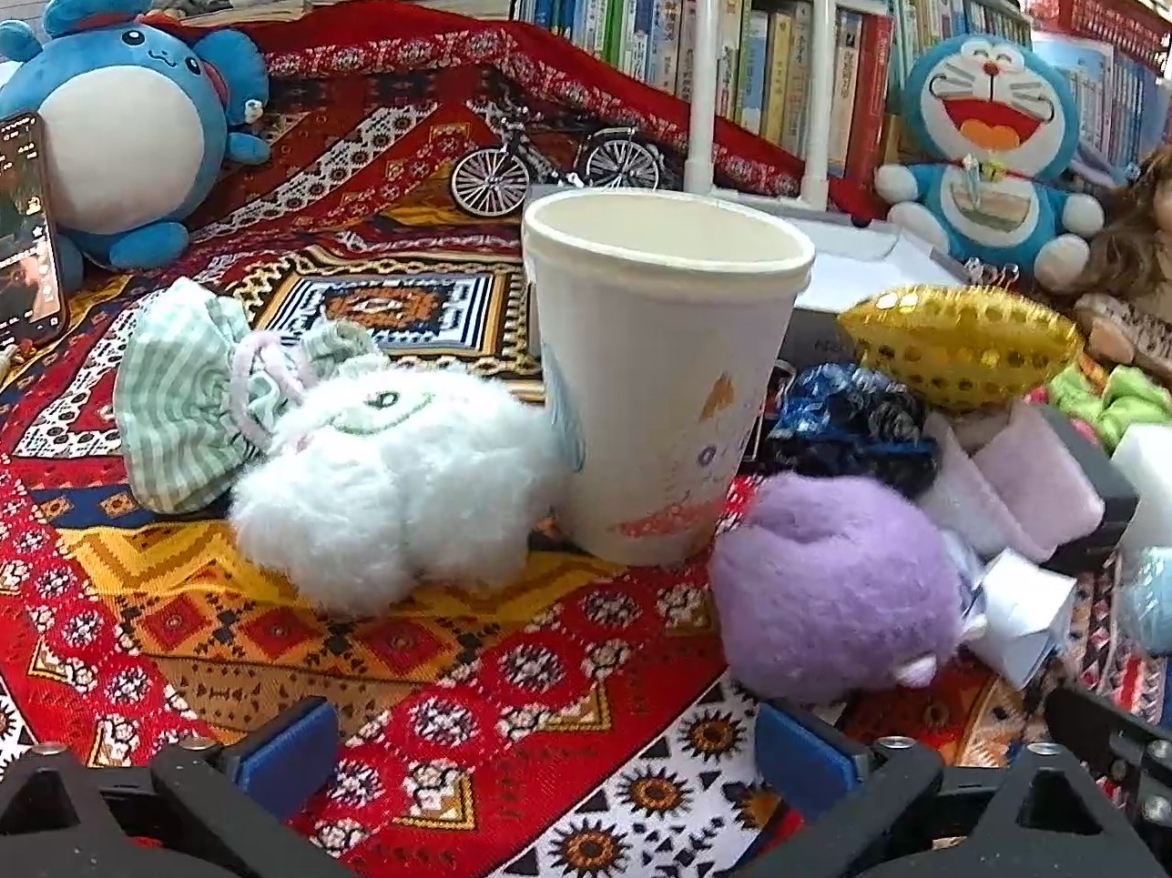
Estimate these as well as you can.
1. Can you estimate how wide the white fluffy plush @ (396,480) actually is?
My estimate is 9.1 cm.
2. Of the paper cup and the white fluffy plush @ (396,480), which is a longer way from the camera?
The white fluffy plush sits farther back.
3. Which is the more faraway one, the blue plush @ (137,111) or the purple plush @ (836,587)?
The blue plush is farther.
